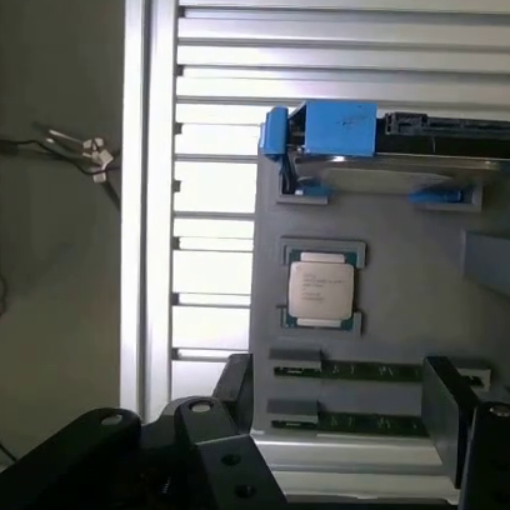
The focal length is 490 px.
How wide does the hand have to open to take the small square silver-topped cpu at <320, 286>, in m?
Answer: approx. 0.04m
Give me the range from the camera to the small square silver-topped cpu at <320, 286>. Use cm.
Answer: approx. 32cm
